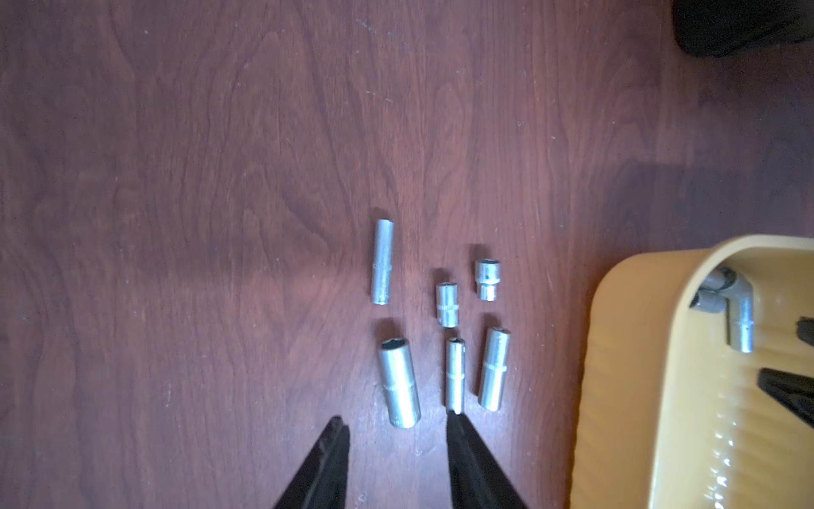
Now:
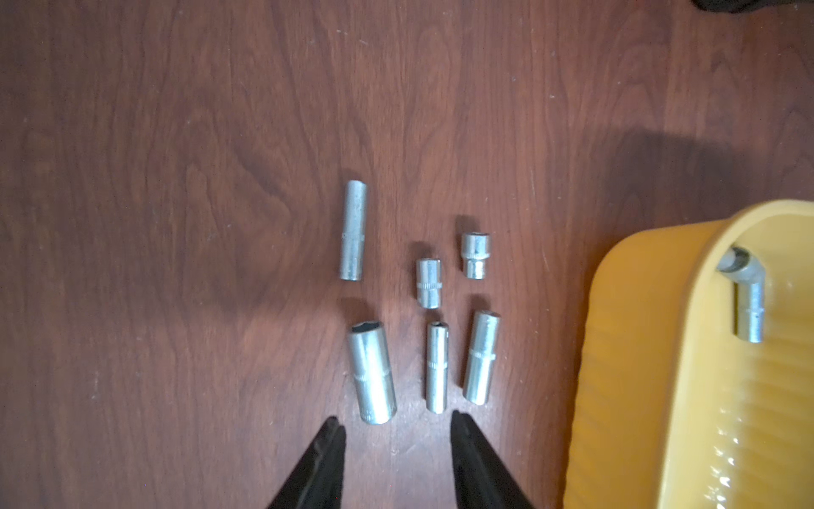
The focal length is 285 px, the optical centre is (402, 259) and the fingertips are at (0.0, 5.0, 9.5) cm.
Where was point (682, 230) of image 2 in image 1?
[670, 255]
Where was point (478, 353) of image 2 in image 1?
[490, 366]
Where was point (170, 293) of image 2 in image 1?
[229, 317]
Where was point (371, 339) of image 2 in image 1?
[398, 355]
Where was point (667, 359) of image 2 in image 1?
[656, 372]
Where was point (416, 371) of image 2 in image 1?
[436, 381]
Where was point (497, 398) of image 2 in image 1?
[508, 405]
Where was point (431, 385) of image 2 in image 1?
[450, 393]
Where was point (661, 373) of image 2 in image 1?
[651, 384]
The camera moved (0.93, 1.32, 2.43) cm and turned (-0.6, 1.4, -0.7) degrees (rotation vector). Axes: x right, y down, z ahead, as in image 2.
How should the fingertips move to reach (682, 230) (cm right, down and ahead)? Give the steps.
Same point in image 1: (670, 255)
Lens distortion: small
Without the rotation = (670, 255) rotated by (0.6, -1.4, 0.7) degrees = (657, 255)
Disparity in x = 657 - 682 = -25 px
Pixels from centre = 657 - 402 = 255 px
Depth = (focal length × move right - pixels from centre × move ahead) / disparity = (285 × 0.93 - 255 × 2.43) / (-25) = (265.05 - 619.65) / (-25) = -354.6 / (-25) = 14.2 cm
Right of the camera = (x - centre x) × depth / focal length = (682 - 402) × 14.2 / 285 = 14.0 cm
Down from the camera = (y - centre y) × depth / focal length = (230 - 259) × 14.2 / 285 = -1.4 cm
From the fingertips = (right, down, depth) - fingertips = (14.0, -1.4, 14.2) - (0.0, 5.0, 9.5) = (14.0, -6.4, 4.7) cm
Between the fingers? no
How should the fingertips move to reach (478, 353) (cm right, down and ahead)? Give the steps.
Same point in image 1: (490, 366)
Lens distortion: small, but non-square pixels can throw off triangulation
Depth ≈ 16.1 cm
Right of the camera ≈ 4.3 cm
Down from the camera ≈ 5.0 cm
From the fingertips = (right, down, depth) - fingertips = (4.3, 5.0, 16.1) - (0.0, 5.0, 9.5) = (4.3, 0.0, 6.6) cm
Between the fingers? no
